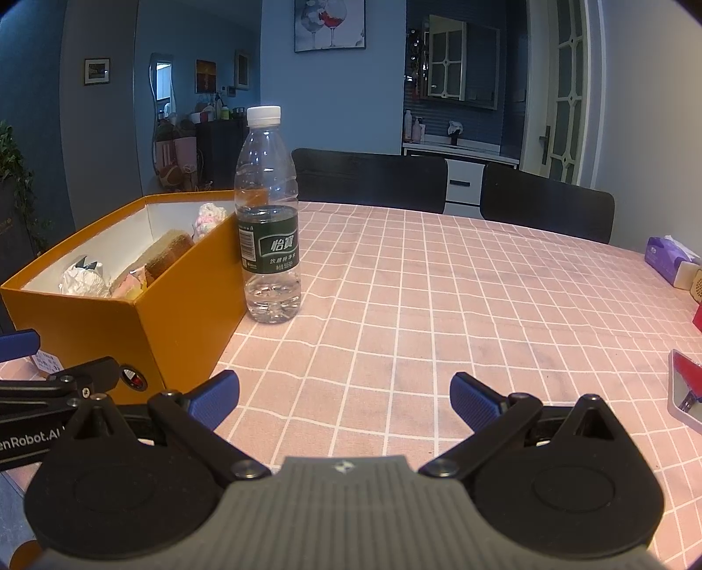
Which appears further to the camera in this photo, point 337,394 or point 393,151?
point 393,151

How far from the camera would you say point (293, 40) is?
62.54 inches

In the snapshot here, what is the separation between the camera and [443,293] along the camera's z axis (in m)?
0.43

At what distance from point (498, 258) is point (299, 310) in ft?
1.22

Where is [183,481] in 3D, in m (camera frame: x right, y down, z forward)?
(-0.031, 0.034, 0.048)

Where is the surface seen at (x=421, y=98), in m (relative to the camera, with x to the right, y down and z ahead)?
(0.543, -1.485, 2.098)

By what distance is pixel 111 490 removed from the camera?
0.132 ft

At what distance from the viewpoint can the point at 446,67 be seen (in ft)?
7.08

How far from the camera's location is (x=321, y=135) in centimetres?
192.5

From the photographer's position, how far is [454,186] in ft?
6.55

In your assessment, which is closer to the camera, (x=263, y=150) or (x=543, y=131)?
(x=263, y=150)

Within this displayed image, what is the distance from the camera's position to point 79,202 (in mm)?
1662

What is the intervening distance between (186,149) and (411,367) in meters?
3.13

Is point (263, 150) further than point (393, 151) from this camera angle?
No

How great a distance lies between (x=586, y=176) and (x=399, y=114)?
3.851 ft

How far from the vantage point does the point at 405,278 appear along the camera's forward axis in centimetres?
46.8

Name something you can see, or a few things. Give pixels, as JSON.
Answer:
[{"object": "clear green-labelled plastic water bottle", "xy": [269, 215]}]

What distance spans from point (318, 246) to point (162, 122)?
288.4 cm
